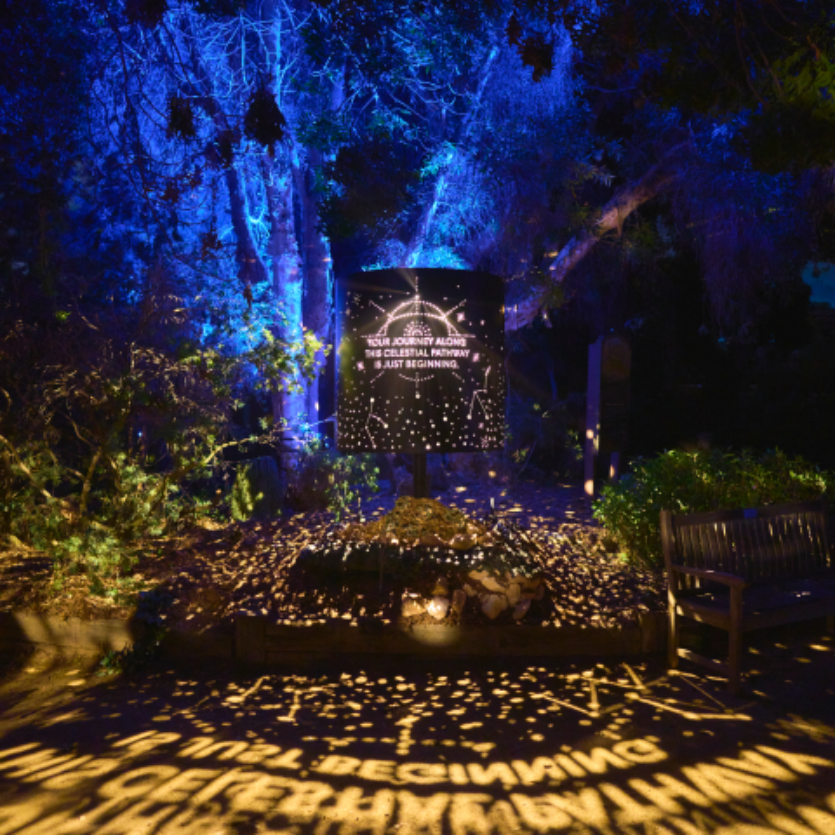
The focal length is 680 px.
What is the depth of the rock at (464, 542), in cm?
540.2
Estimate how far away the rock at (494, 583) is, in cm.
501.6
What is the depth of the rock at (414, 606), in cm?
492.2
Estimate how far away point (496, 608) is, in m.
4.906
